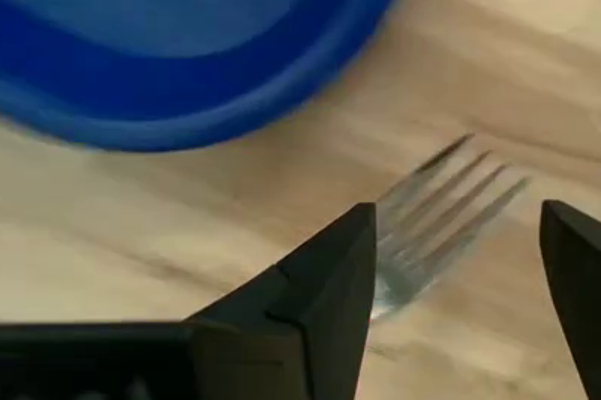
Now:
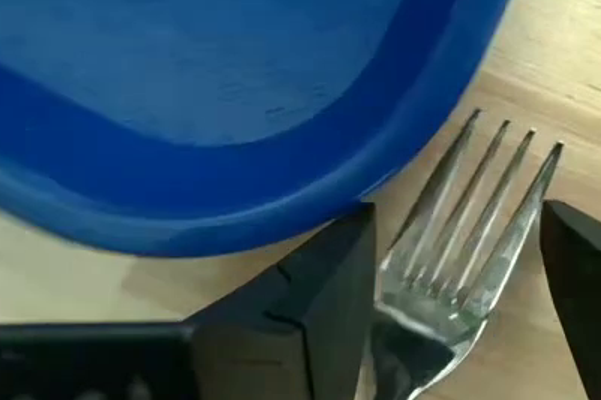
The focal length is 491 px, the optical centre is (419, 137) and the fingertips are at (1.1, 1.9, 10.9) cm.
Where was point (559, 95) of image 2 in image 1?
out of view
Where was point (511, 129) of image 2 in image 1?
[438, 28]
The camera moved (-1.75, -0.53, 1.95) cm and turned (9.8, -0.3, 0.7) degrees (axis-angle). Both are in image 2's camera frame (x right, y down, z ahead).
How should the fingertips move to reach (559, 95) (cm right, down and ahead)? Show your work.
In image 1: out of view, so can't triangulate
Estimated depth: about 11.8 cm
Right of the camera = (x - centre x) * depth / focal length = (559 - 419) * 11.8 / 491 = 3.4 cm
Down from the camera = (y - centre y) * depth / focal length = (95 - 137) * 11.8 / 491 = -1.0 cm
From the fingertips = (right, down, depth) - fingertips = (3.4, -1.0, 11.8) - (1.1, 1.9, 10.9) = (2.3, -2.9, 0.9) cm
Between the fingers? no
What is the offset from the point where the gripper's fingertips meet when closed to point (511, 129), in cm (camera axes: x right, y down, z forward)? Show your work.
In image 1: (438, 28)
Lens distortion: small
Corrected for the turn = (438, 28) rotated by (-9.8, 0.3, -0.7) degrees = (439, 113)
Disparity in x = 439 - 511 = -72 px
Pixels from centre = 439 - 419 = 20 px
Depth = (focal length * move right - pixels from centre * move ahead) / disparity = (491 * (-1.75) - 20 * 1.95) / (-72) = (-859.25 - 39) / (-72) = -898.25 / (-72) = 12.5 cm
Right of the camera = (x - centre x) * depth / focal length = (511 - 419) * 12.5 / 491 = 2.3 cm
Down from the camera = (y - centre y) * depth / focal length = (129 - 137) * 12.5 / 491 = -0.2 cm
From the fingertips = (right, down, depth) - fingertips = (2.3, -0.2, 12.5) - (1.1, 1.9, 10.9) = (1.2, -2.1, 1.6) cm
Between the fingers? no
